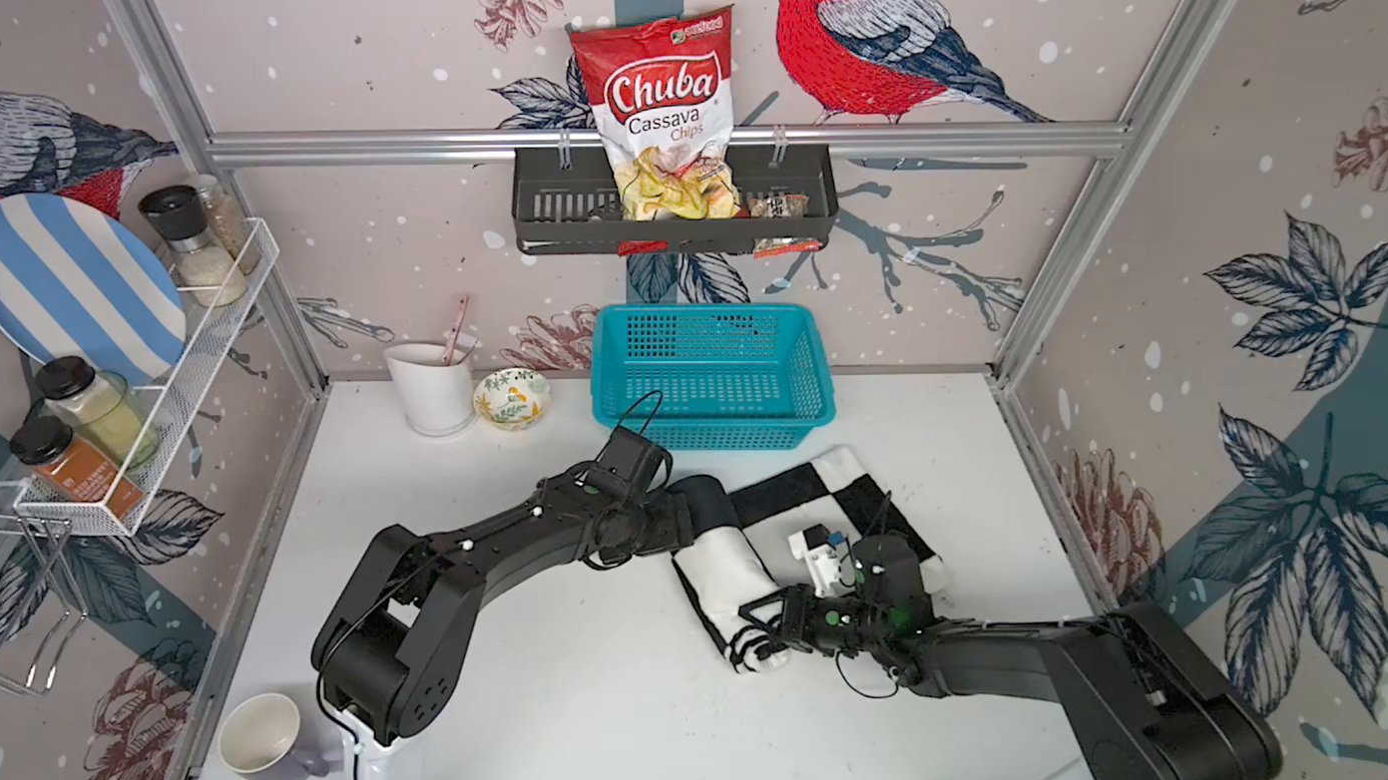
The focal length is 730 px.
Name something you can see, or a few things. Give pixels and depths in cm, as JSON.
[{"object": "black white checkered pillowcase", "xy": [737, 555], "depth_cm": 93.1}, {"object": "white mug with straw", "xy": [432, 378], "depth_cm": 106.2}, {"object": "teal plastic basket", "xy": [696, 377], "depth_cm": 123.2}, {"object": "purple white cup", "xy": [266, 724], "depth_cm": 77.8}, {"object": "small floral ceramic bowl", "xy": [513, 400], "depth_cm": 119.4}]
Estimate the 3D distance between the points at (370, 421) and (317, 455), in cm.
9.6
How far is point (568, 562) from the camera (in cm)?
68.0
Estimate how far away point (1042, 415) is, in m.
1.225
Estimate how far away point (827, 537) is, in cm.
88.0
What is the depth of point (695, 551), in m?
0.918
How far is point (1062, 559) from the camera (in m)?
1.010
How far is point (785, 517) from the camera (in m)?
1.040
